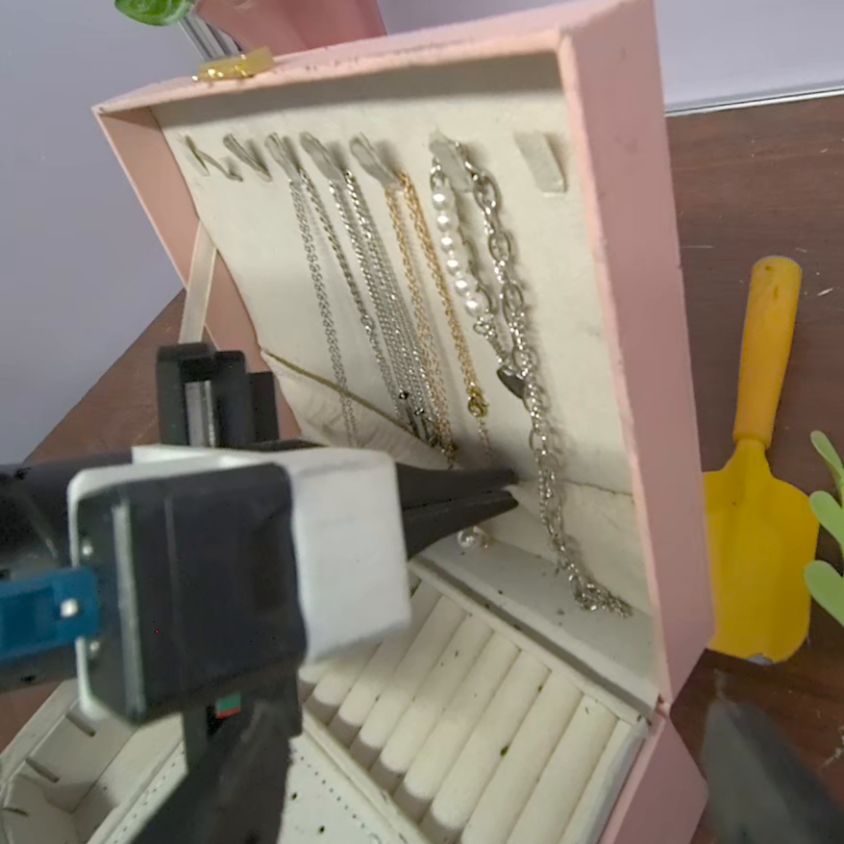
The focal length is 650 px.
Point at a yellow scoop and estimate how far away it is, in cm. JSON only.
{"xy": [763, 526], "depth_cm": 28.3}
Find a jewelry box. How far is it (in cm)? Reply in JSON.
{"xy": [493, 786], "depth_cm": 20.2}
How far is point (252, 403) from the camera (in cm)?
21.3
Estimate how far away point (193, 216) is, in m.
0.288
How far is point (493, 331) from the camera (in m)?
0.192
